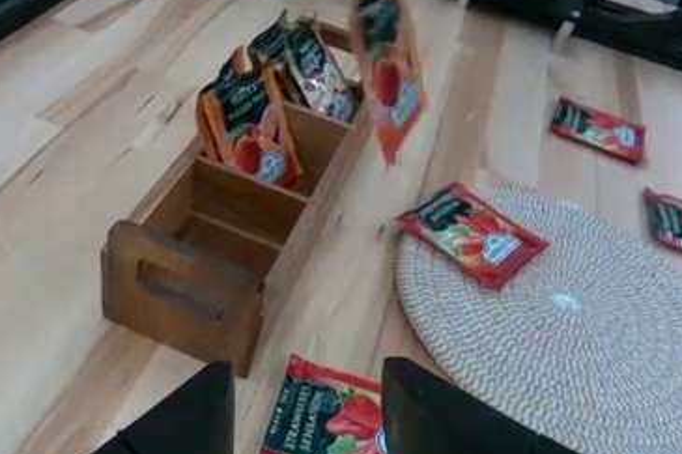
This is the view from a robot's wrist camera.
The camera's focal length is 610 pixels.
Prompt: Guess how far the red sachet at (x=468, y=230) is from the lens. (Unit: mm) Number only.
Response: 365

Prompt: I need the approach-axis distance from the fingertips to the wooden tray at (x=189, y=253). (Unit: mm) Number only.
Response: 144

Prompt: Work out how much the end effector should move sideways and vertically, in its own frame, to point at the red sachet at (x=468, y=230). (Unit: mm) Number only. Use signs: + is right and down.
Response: 116, 38

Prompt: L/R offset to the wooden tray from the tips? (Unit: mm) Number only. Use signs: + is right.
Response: -39

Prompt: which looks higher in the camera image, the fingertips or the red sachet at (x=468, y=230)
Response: the red sachet at (x=468, y=230)

